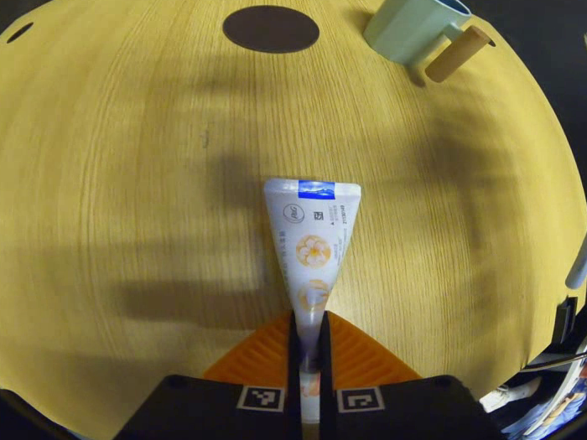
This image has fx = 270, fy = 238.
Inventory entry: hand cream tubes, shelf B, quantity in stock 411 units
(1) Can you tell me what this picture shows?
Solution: A gripper with orange fingers is holding a squeezable tube over a wood-grain table, with a mug and a dark round patch or coaster near the far edge.
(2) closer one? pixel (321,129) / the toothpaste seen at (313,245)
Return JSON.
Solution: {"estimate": "toothpaste seen at (313,245)"}
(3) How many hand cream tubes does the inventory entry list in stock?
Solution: 411 units
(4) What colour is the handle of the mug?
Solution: The mug's handle is a brown, wood-like colour.
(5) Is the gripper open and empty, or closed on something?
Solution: It is closed on a squeezable tube.
